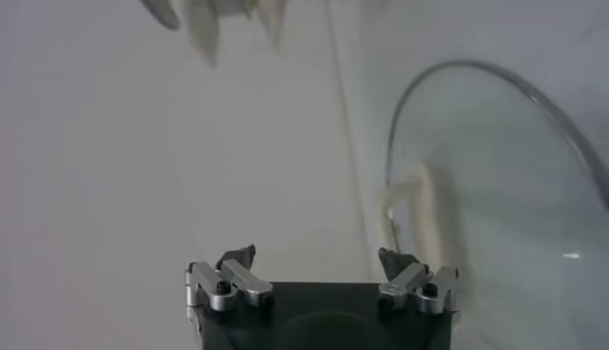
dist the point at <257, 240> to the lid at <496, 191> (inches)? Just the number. 17.3
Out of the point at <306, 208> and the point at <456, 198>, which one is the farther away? point at <306, 208>
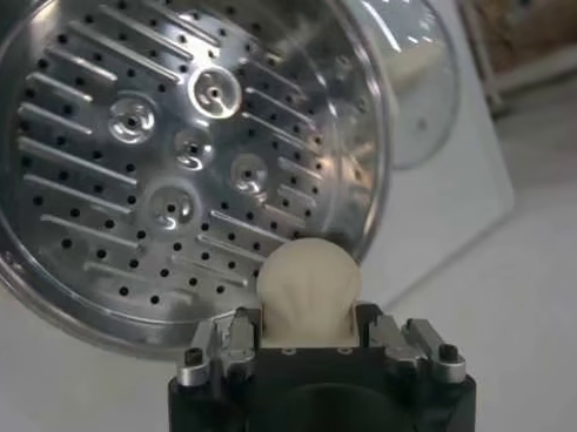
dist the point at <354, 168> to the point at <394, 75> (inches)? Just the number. 9.6
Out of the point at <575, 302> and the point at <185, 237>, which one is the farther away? point at <575, 302>
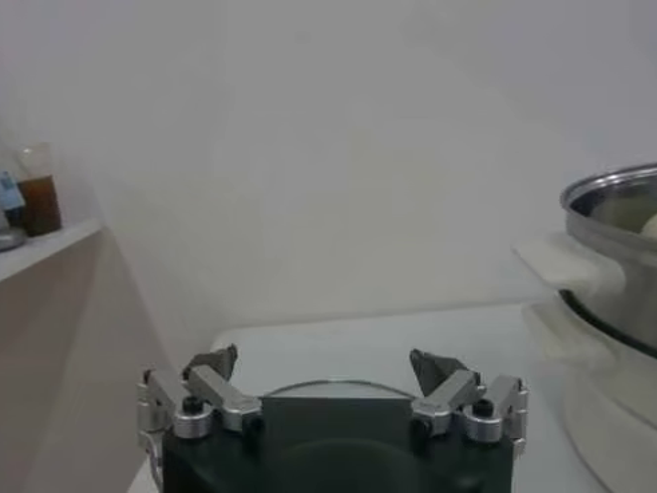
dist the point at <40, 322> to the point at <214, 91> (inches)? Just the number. 20.1
